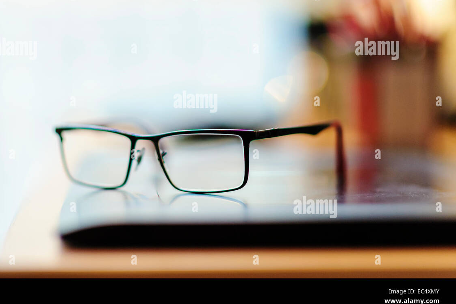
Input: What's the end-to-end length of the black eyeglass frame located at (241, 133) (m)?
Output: I'd put the black eyeglass frame located at (241, 133) at 0.160 metres.
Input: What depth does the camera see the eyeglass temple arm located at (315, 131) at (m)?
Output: Its depth is about 0.280 metres.
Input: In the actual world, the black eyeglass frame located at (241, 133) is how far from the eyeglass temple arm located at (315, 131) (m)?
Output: They're about 0.058 metres apart.
